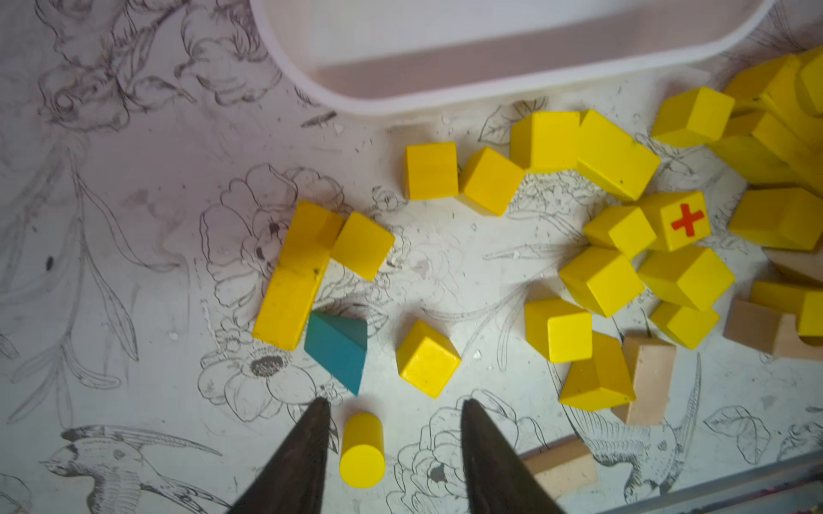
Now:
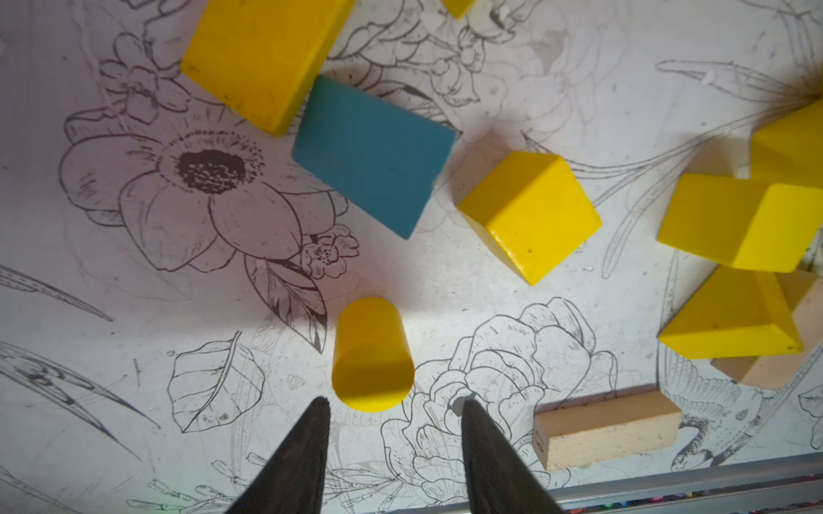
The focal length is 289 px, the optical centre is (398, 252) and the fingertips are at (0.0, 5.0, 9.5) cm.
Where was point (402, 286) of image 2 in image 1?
[376, 402]
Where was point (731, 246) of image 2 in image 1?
[546, 350]
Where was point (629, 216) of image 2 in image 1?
[502, 333]
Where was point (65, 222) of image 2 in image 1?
[200, 407]
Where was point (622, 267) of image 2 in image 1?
[511, 362]
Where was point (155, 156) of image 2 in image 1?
[240, 365]
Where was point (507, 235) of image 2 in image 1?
[412, 375]
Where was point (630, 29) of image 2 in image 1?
[461, 247]
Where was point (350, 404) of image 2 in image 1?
[354, 484]
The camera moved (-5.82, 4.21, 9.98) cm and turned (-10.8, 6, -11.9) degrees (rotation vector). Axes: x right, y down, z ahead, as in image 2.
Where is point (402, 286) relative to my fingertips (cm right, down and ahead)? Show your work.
Same point in image 1: (376, 402)
Lens distortion: small
Without the rotation = (376, 402) rotated by (10.8, -6, 11.9) degrees = (325, 330)
Shift in x = 325 - 402 = -77 px
Pixels from centre = 325 - 398 = -73 px
Depth = (focal length * move right - pixels from centre * move ahead) / shift = (289 * (-5.82) - (-73) * 9.98) / (-77) = (-1681.98 - (-728.54)) / (-77) = -953.44 / (-77) = 12.4 cm
Right of the camera = (x - centre x) * depth / focal length = (402 - 398) * 12.4 / 289 = 0.2 cm
Down from the camera = (y - centre y) * depth / focal length = (286 - 252) * 12.4 / 289 = 1.5 cm
Offset = (right, down, depth) - fingertips = (0.2, 1.5, 12.4) - (0.0, 5.0, 9.5) = (0.2, -3.5, 2.9) cm
Between the fingers? no
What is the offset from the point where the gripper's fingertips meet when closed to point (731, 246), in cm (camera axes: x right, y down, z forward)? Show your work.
Same point in image 1: (546, 350)
Lens distortion: small
Without the rotation = (546, 350) rotated by (10.8, -6, 11.9) degrees = (488, 312)
Shift in x = 488 - 731 = -243 px
Pixels from centre = 488 - 398 = 90 px
Depth = (focal length * move right - pixels from centre * move ahead) / shift = (289 * (-5.82) - 90 * 9.98) / (-243) = (-1681.98 - 898.2) / (-243) = -2580.18 / (-243) = 10.6 cm
Right of the camera = (x - centre x) * depth / focal length = (731 - 398) * 10.6 / 289 = 12.2 cm
Down from the camera = (y - centre y) * depth / focal length = (246 - 252) * 10.6 / 289 = -0.2 cm
Offset = (right, down, depth) - fingertips = (12.2, -0.2, 10.6) - (0.0, 5.0, 9.5) = (12.2, -5.2, 1.1) cm
Between the fingers? no
